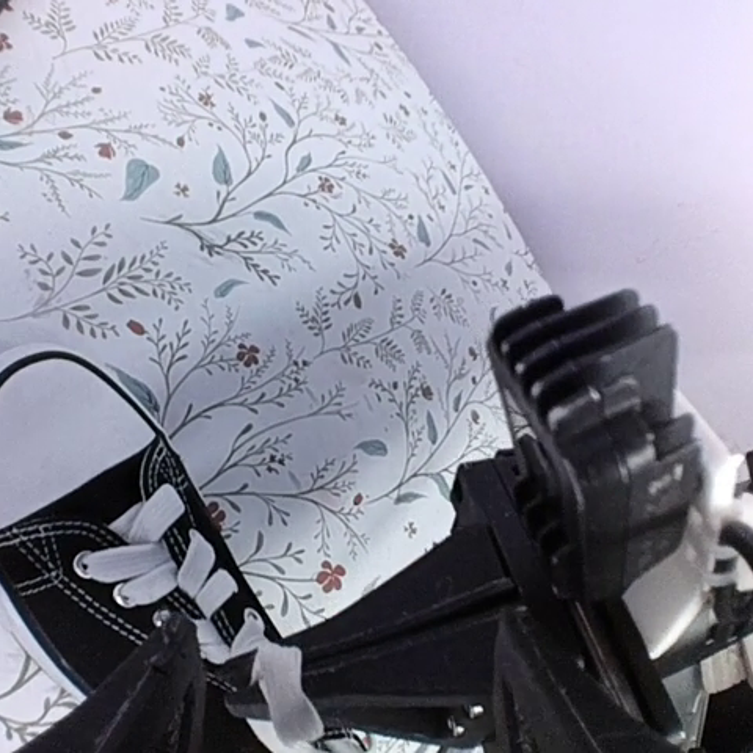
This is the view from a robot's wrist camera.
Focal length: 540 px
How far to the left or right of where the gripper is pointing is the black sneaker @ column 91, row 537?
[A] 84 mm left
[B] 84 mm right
[A]
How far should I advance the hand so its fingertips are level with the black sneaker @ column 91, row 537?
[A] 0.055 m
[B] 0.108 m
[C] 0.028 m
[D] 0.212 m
[A]
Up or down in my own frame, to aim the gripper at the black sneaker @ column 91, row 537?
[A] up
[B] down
[B]
